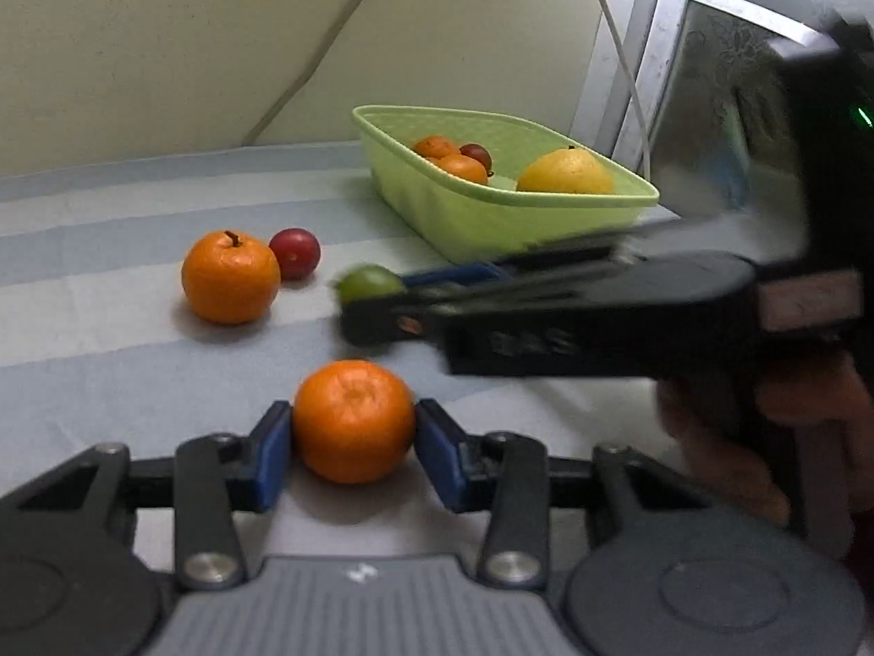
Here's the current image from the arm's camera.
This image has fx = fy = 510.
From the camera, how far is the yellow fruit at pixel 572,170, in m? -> Approx. 0.289 m
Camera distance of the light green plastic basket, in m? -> Approx. 0.260 m
